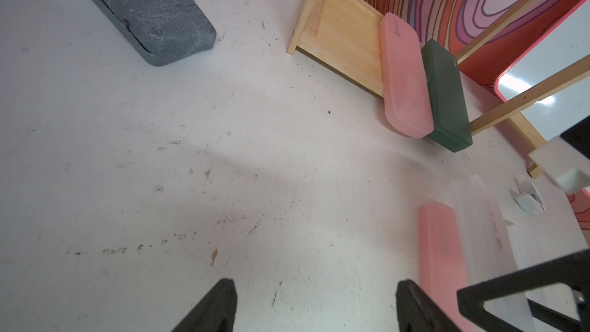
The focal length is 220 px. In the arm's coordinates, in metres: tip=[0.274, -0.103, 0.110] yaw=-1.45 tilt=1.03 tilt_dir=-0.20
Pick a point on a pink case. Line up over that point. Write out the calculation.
Pink case: at (407, 100)
Going straight down, the gripper lands at: (260, 292)
Offset right in the picture ≈ 0.163 m
Offset up in the picture ≈ 0.214 m
Picture right, in the arm's axes = (cos(yaw), sin(yaw)) = (cos(-1.45), sin(-1.45)) = (0.121, -0.993)
Picture up, in the arm's axes = (-sin(yaw), cos(yaw)) = (0.993, 0.121)
Move = offset right × picture right + offset up × picture up = 0.163 × (0.121, -0.993) + 0.214 × (0.993, 0.121) = (0.232, -0.136) m
New position = tip + move = (0.274, -0.103) + (0.232, -0.136) = (0.506, -0.239) m
Distance to move = √(0.232² + (-0.136)²) = 0.269 m
Lined up to begin with (within 0.02 m)? 0.269 ≥ 0.02, so no
